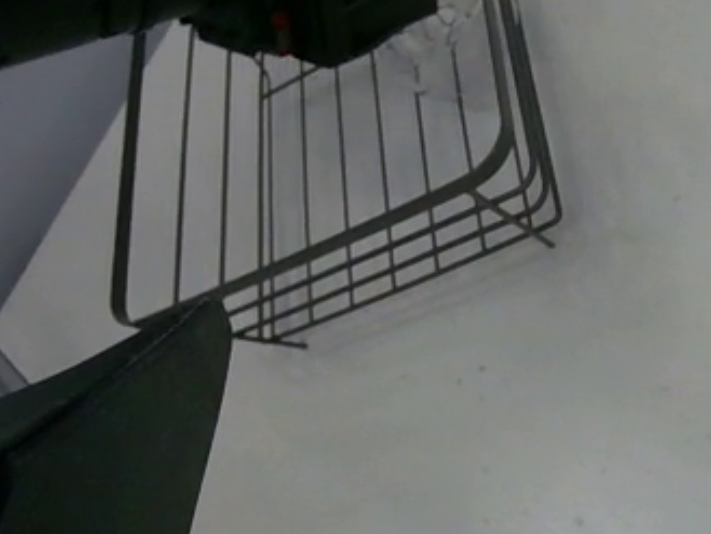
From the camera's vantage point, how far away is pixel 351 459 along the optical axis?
1.586 feet

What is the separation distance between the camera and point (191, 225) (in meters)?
0.655

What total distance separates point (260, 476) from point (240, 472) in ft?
0.055

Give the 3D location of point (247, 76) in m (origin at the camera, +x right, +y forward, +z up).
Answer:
(-0.084, 0.681, 0.151)

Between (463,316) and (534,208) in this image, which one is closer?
(534,208)

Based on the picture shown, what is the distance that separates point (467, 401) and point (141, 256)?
33.4cm

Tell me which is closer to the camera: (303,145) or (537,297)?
(537,297)

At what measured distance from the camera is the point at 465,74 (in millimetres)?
529

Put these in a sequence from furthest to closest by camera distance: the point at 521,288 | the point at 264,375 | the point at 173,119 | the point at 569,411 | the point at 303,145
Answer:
the point at 173,119, the point at 303,145, the point at 264,375, the point at 521,288, the point at 569,411

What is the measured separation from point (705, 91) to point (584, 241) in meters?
0.099

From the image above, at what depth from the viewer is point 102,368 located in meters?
0.115

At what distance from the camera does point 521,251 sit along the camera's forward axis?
455 millimetres

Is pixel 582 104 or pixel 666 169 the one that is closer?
pixel 666 169

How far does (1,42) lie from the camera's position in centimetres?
32.6

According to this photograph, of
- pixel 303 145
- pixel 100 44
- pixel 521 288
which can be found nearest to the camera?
pixel 521 288

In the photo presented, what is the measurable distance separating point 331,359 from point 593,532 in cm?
19.4

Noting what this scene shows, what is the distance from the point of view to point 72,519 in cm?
10.1

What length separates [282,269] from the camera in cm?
42.2

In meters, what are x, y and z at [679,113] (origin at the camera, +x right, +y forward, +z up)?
(0.168, 0.420, 0.079)

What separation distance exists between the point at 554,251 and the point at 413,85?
0.152 metres

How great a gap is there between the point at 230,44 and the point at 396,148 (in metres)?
0.171

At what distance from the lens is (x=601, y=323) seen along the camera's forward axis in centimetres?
41.0

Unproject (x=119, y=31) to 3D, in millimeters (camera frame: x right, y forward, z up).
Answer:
(-94, 353, 95)
